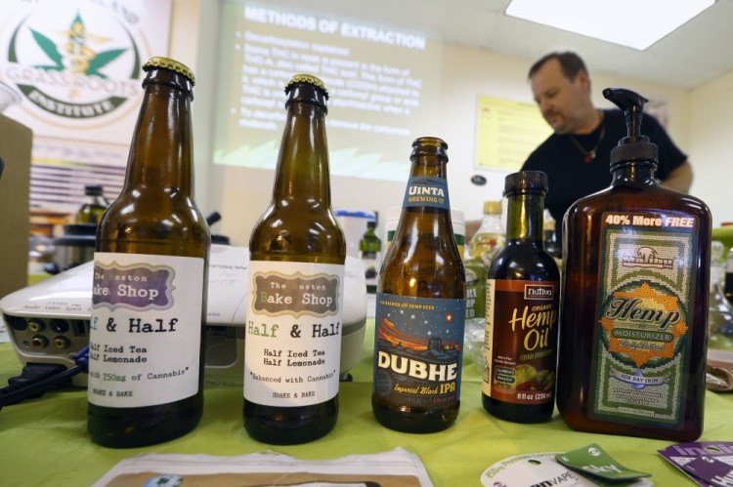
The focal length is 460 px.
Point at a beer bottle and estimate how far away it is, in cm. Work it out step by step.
Position in the image: (150, 280)
Endpoints: (138, 444), (167, 60)
Span in the image = sqrt((167 - 138)**2 + (444 - 60)**2) = 385 px
Physical span ~ 22.6 cm
Depth = focal length * physical span / span in the image = 460 * 22.6 / 385 = 27.0 cm
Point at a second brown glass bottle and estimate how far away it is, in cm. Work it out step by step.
Position in the image: (296, 285)
Endpoints: (287, 443), (308, 77)
Span in the image = sqrt((308 - 287)**2 + (443 - 77)**2) = 367 px
Physical span ~ 22.4 cm
Depth = focal length * physical span / span in the image = 460 * 22.4 / 367 = 28.1 cm
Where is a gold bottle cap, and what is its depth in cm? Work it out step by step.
Position in the image: (170, 66)
Endpoints: (148, 60), (194, 77)
Span in the image = sqrt((194 - 148)**2 + (77 - 60)**2) = 49 px
Physical span ~ 3.0 cm
Depth = focal length * physical span / span in the image = 460 * 3.0 / 49 = 28.2 cm
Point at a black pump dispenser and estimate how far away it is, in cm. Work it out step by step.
Position in the image: (633, 129)
Endpoints: (623, 88), (638, 161)
Span in the image = sqrt((638 - 623)**2 + (161 - 88)**2) = 75 px
Physical span ~ 5.1 cm
Depth = focal length * physical span / span in the image = 460 * 5.1 / 75 = 31.3 cm
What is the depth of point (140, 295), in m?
0.264
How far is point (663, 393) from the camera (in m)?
0.302
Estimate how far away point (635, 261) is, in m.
0.306
